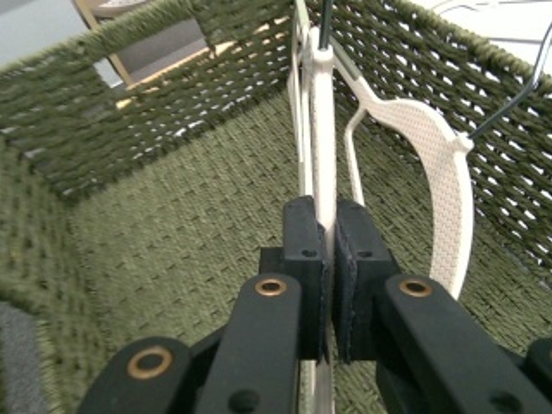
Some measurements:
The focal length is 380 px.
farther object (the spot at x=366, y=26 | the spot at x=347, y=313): The spot at x=366, y=26.
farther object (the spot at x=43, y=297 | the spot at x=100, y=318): The spot at x=100, y=318.
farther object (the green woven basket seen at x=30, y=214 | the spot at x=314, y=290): The green woven basket seen at x=30, y=214.
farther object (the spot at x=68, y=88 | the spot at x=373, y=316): The spot at x=68, y=88.
